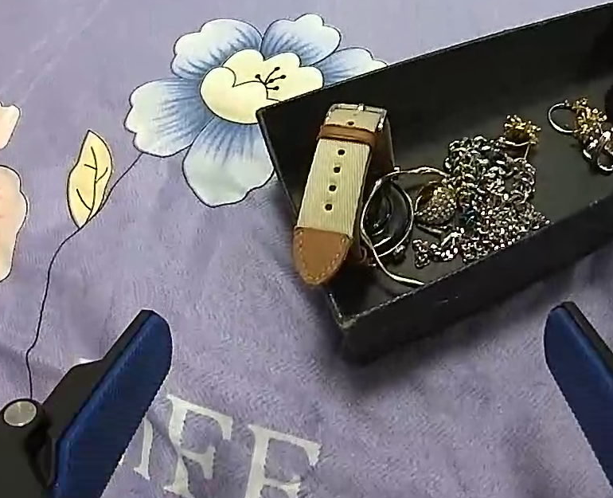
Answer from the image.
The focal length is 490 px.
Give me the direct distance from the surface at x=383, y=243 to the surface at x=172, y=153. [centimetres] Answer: 11.4 cm.
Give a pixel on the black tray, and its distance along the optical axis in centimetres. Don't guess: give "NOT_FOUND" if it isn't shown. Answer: x=423, y=320, 15.2 cm
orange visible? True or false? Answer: False.
